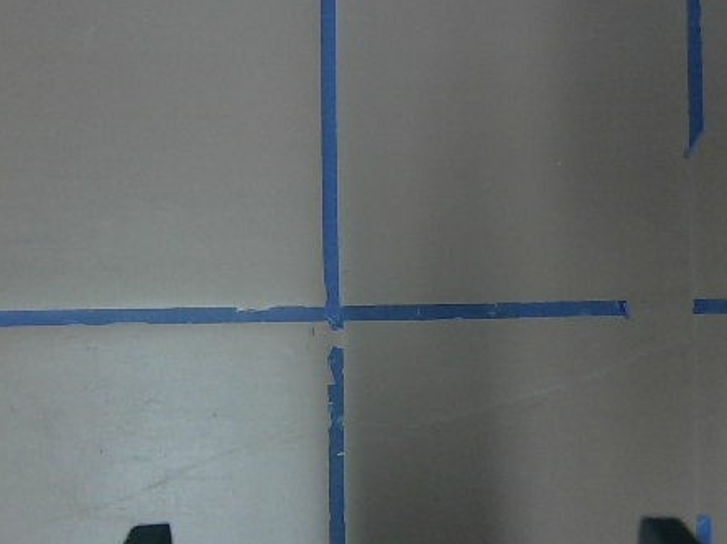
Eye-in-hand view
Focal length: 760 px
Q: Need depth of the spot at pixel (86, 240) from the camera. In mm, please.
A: It's roughly 491 millimeters from the lens.
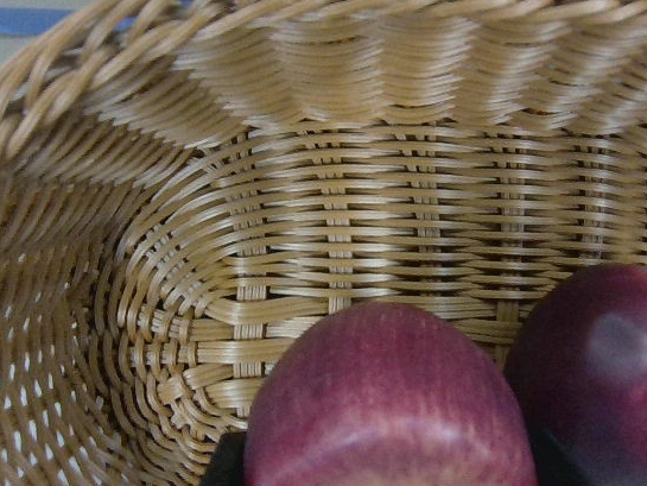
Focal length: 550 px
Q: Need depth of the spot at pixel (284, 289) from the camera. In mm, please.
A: It's roughly 204 millimeters from the lens.
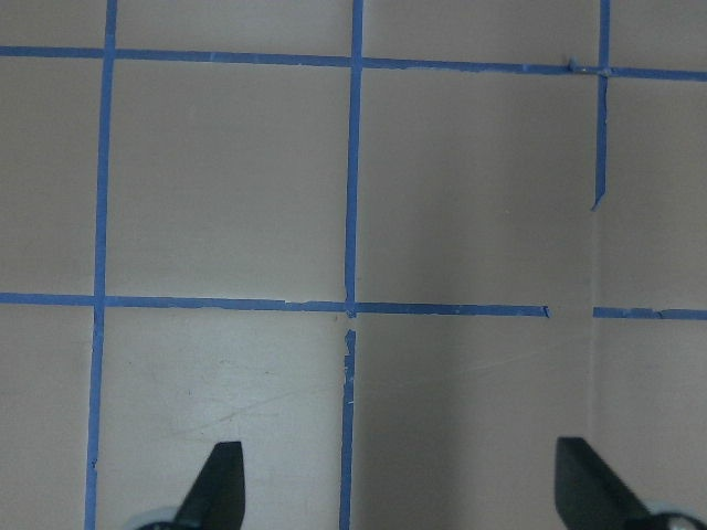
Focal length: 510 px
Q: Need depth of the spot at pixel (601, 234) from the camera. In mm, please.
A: It's roughly 501 millimeters from the lens.
